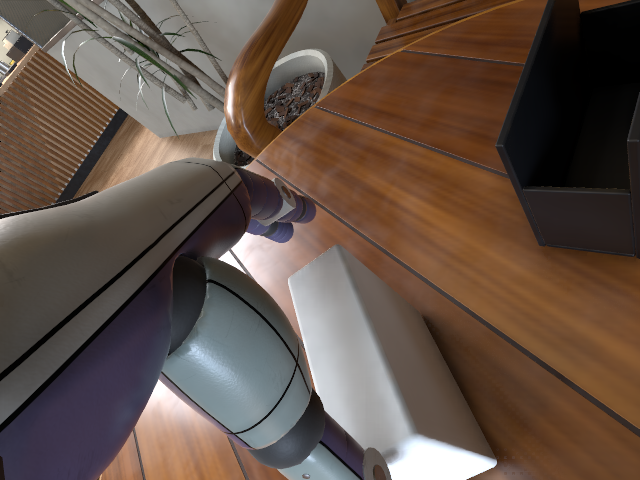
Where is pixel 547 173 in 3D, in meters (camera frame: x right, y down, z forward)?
(0.131, -0.038, 0.227)

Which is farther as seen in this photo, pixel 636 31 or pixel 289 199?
pixel 636 31

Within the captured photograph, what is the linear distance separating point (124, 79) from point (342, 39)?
1.66 metres

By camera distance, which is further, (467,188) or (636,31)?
(467,188)

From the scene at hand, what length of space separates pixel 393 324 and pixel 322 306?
3.7 centimetres

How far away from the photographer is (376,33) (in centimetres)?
132.7

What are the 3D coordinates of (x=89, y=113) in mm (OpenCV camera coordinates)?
(-2206, -1210, 3777)

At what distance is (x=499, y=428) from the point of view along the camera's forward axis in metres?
0.21

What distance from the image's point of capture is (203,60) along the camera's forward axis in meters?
1.89

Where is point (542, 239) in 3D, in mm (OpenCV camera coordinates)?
(134, 0, 237)

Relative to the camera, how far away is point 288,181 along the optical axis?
1.448 ft

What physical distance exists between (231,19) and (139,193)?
5.666 feet

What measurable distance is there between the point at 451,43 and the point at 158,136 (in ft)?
10.19

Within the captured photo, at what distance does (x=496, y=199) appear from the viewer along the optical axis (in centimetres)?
27.9

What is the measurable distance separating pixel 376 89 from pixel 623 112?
0.23 m

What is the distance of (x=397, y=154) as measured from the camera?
0.36m

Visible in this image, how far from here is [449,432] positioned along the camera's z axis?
167 mm

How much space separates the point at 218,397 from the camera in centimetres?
8.3

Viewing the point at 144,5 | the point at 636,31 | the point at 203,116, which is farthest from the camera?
the point at 203,116

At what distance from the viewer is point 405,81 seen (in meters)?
0.40

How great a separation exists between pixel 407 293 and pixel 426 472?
13.0 cm

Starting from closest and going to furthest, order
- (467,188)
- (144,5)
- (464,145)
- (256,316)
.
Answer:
(256,316) → (467,188) → (464,145) → (144,5)

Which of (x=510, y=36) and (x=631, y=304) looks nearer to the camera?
(x=631, y=304)
